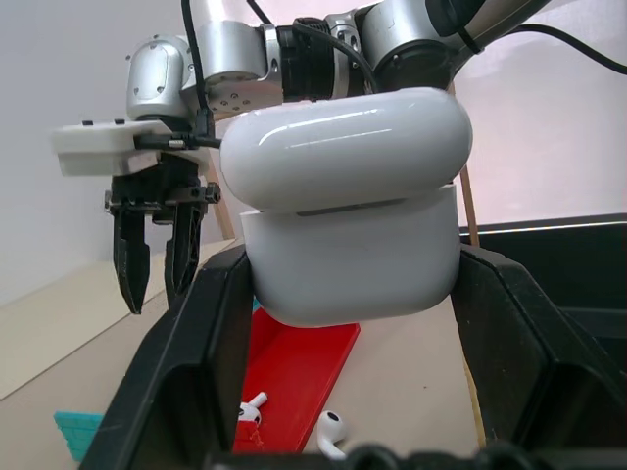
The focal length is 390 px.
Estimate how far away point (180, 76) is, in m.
0.263
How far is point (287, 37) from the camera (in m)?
0.267
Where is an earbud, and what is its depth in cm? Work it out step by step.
Pixel: (331, 430)
Opposite edges: (317, 434), (346, 434)
Size in the image = 346 - 317 = 29 px
Physical size ≈ 1.4 cm
Depth = focal length * physical size / size in the image = 390 * 1.4 / 29 = 18.8 cm
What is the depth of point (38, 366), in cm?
38.0
